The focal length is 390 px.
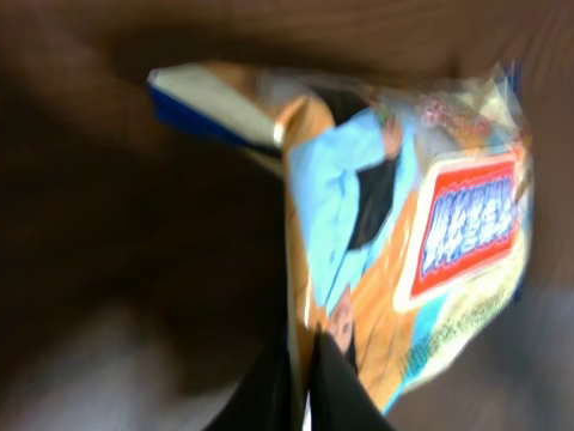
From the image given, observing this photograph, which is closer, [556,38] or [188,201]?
[188,201]

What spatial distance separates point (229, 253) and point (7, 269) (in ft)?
0.200

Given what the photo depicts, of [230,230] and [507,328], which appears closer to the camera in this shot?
[230,230]

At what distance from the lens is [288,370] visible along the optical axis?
0.080 m

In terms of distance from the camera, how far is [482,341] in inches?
10.30

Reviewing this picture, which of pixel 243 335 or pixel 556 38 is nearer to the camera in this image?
pixel 243 335

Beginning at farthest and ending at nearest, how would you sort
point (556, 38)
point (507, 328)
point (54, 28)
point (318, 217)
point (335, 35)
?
1. point (556, 38)
2. point (507, 328)
3. point (335, 35)
4. point (54, 28)
5. point (318, 217)

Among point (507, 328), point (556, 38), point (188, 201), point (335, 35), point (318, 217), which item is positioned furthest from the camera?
point (556, 38)

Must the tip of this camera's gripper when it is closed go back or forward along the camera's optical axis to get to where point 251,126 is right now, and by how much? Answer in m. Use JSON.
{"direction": "back", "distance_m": 0.018}

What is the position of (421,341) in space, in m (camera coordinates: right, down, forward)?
(0.043, 0.041, 0.124)

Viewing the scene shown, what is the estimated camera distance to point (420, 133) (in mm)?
105

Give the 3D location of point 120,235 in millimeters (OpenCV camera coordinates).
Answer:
(-46, 5, 109)

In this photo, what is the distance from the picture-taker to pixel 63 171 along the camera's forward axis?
101mm

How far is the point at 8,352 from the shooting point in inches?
3.60

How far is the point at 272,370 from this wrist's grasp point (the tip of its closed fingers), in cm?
1.9

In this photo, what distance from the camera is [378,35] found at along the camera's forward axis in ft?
0.626

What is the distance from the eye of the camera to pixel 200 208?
126 millimetres

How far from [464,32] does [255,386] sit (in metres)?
0.270

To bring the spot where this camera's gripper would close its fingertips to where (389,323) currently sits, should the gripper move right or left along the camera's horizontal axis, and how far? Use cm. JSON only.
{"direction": "right", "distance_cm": 2.7}

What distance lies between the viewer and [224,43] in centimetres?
13.4

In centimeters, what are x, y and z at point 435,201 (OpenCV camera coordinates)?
(4.3, -0.4, 11.2)

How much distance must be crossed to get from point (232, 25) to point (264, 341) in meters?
0.112

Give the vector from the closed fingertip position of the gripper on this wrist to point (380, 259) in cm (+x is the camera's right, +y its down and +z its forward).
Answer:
(2.2, -2.3, 0.2)

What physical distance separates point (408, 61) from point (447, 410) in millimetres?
202

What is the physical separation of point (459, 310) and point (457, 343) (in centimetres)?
1.6

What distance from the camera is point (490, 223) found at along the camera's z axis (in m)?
0.144
